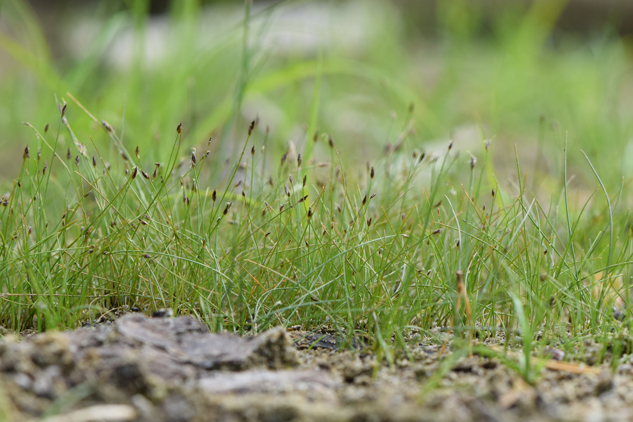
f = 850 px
The rock at (267,382) is less than 35 cm from camera, true? Return JSON.
Answer: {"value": true}
The spot at (66,356) is less than 41 cm from camera, true? Return JSON.
Answer: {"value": true}
The spot at (602,346) is less than 10 cm from camera, true? Return JSON.
Answer: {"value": false}
The spot at (308,327) is less than 60 cm from camera, true? Return JSON.
Answer: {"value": true}
The spot at (194,360) is less than 50 cm from camera, true? Return JSON.
Answer: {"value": true}
